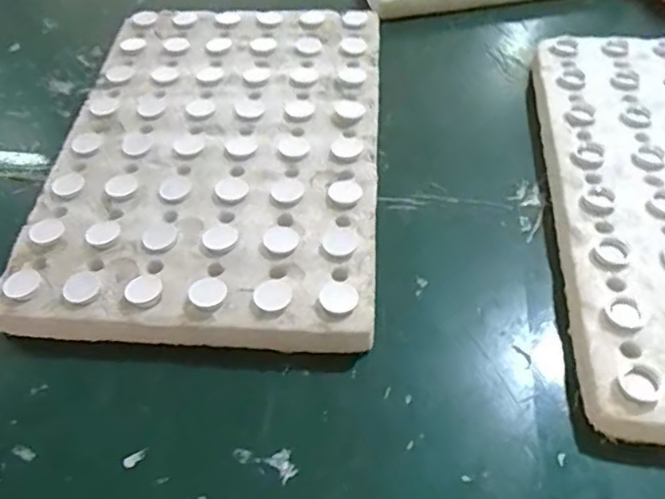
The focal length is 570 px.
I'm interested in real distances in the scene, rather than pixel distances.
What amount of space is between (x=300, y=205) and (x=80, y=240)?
232 millimetres

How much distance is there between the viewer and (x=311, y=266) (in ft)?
1.84

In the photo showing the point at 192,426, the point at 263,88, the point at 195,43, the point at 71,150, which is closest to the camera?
the point at 192,426

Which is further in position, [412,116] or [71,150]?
[412,116]

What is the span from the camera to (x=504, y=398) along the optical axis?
0.51m

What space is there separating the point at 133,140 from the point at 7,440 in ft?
1.21

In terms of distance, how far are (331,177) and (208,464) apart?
33.1 cm

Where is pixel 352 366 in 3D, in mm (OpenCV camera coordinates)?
(18, 109, 529)

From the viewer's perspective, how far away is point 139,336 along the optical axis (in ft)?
1.75

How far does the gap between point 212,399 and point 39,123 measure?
527 millimetres

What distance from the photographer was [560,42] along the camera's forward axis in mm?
803

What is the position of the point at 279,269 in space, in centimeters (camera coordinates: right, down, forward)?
(-5.2, 2.0, 55.8)

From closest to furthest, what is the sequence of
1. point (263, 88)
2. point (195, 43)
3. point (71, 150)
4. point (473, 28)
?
point (71, 150) < point (263, 88) < point (195, 43) < point (473, 28)

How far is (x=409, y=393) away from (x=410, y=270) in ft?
0.46

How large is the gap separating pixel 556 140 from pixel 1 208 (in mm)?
665

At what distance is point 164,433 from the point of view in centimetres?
48.4

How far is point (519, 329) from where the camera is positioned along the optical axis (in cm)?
55.2

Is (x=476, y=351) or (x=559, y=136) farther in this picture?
(x=559, y=136)

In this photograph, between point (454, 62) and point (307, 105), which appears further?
point (454, 62)

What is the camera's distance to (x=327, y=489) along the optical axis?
1.485ft

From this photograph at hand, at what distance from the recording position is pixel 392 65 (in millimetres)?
856

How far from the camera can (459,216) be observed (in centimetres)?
65.8

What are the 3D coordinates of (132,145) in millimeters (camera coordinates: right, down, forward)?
(-238, -122, 685)
